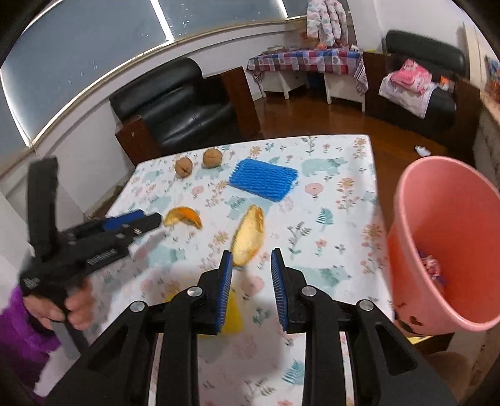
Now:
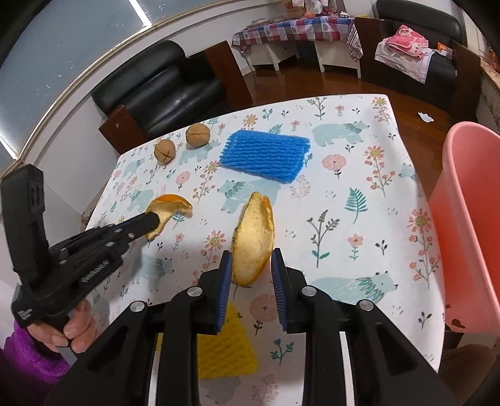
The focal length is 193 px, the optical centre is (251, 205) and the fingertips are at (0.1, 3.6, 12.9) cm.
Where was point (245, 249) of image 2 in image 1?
[241, 243]
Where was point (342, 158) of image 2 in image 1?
[320, 186]
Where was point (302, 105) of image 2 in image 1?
[297, 142]
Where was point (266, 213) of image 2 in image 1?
[259, 219]
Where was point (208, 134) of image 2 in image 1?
[221, 158]
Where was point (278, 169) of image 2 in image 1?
[272, 190]
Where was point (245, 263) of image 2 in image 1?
[239, 253]
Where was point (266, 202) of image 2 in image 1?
[260, 212]
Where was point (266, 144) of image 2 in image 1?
[265, 171]
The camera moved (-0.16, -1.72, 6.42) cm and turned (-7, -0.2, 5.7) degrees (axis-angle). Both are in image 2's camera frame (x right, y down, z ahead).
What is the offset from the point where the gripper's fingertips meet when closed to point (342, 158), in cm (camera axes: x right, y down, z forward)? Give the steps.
Match in image 1: (320, 186)
Lens distortion: too large to triangulate
Estimated depth ≈ 16.5 cm
Right of the camera ≈ 8.7 cm
Down from the camera ≈ -4.5 cm
Offset = (right, down, depth) - fingertips = (8.7, -4.5, 16.5) - (0.1, 3.6, 12.9) = (8.6, -8.1, 3.6) cm
Would closing now pinch that exact spot? no
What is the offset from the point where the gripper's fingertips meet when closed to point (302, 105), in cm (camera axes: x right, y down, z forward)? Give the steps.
Match in image 1: (297, 142)
Lens distortion: too large to triangulate
Estimated depth ≈ 21.8 cm
Right of the camera ≈ 6.6 cm
Down from the camera ≈ -13.0 cm
Offset = (right, down, depth) - fingertips = (6.6, -13.0, 21.8) - (0.1, 3.6, 12.9) = (6.5, -16.6, 8.9) cm
Would closing now pinch that exact spot? no
